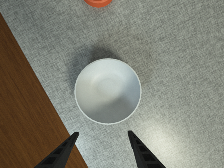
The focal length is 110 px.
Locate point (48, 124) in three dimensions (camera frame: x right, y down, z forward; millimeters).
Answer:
(-688, 443, 1176)

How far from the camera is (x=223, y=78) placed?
0.304 metres

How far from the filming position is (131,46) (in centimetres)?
28.5

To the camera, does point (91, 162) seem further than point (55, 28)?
Yes

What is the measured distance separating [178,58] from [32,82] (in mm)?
1299

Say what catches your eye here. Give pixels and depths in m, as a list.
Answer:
- bowl [108, 91]: 0.290 m

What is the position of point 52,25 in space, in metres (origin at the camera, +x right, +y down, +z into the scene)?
(-0.147, -0.146, 0.271)

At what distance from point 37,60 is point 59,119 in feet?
3.492

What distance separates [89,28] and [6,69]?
130.2 centimetres

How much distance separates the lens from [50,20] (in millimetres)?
270

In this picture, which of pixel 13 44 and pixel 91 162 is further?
pixel 13 44

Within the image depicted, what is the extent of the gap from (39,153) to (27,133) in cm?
26.8

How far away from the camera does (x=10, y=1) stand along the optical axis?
26.2 centimetres

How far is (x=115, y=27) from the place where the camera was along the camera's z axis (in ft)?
0.912

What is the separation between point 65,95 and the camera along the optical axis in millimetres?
290

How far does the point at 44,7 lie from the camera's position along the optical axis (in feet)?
0.873

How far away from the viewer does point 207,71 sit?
300mm

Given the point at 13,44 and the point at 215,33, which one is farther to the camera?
the point at 13,44
